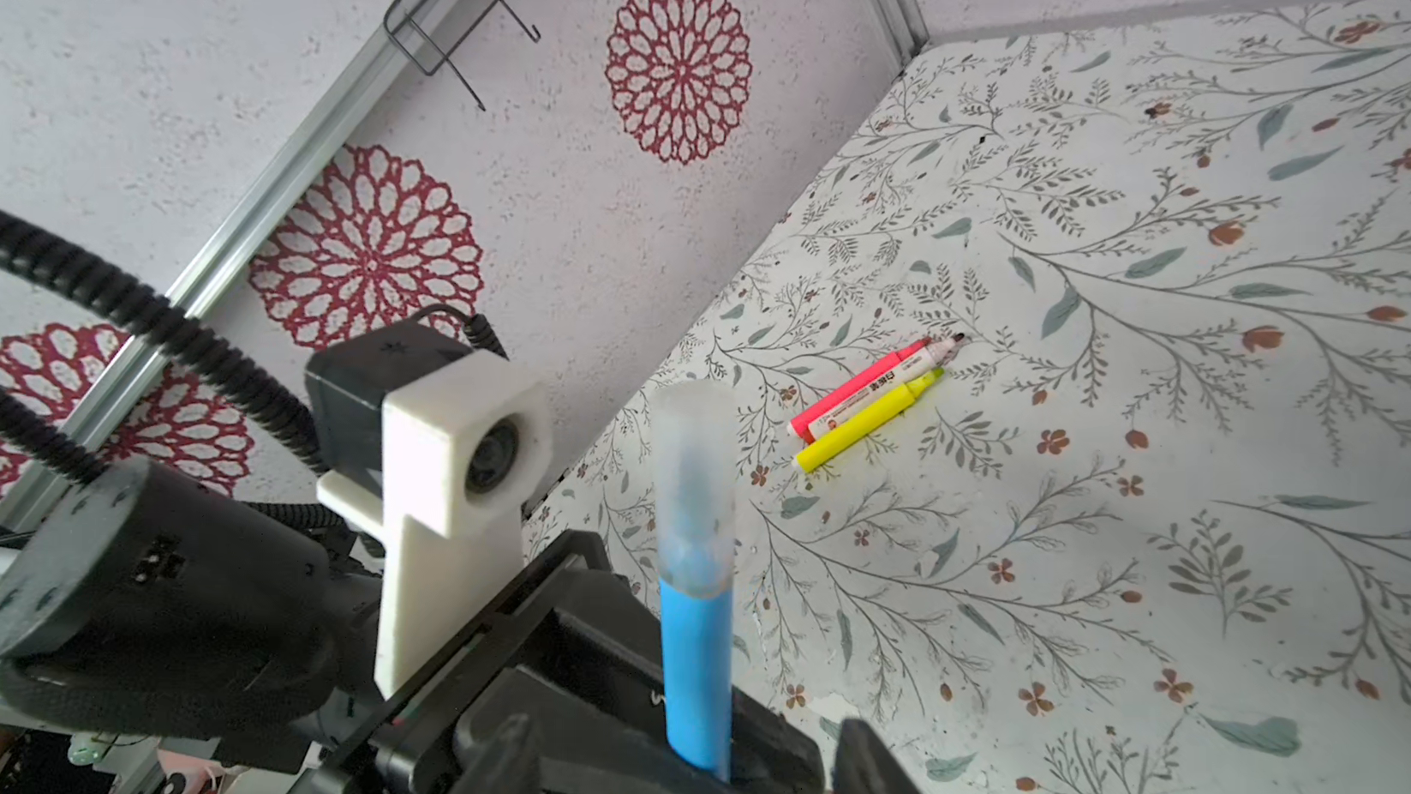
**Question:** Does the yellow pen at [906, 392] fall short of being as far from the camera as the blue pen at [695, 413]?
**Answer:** no

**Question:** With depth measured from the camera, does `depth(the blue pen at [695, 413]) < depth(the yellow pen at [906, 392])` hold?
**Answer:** yes

